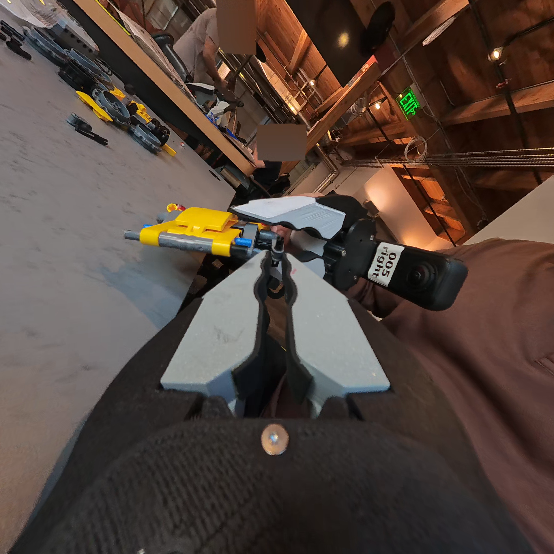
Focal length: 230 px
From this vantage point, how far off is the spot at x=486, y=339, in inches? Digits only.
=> 8.7
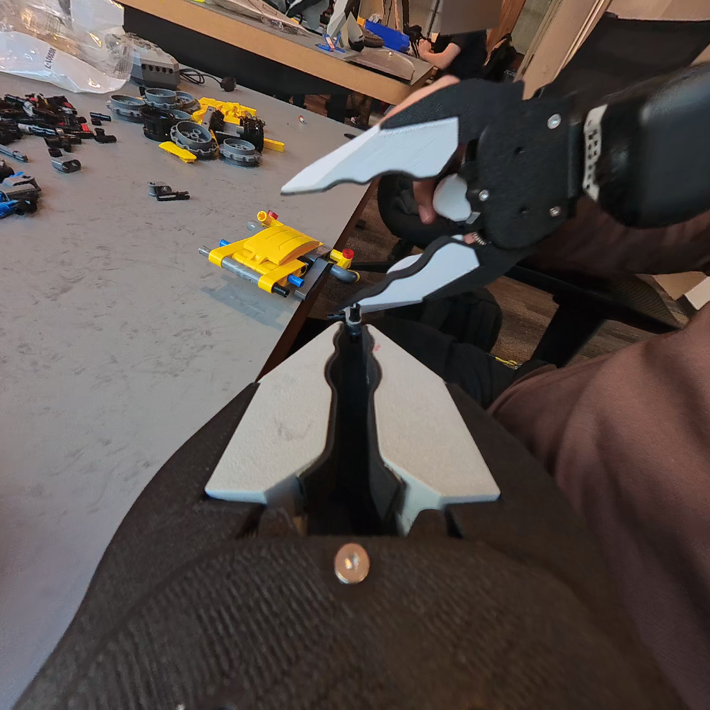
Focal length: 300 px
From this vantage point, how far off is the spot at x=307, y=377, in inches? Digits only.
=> 3.8
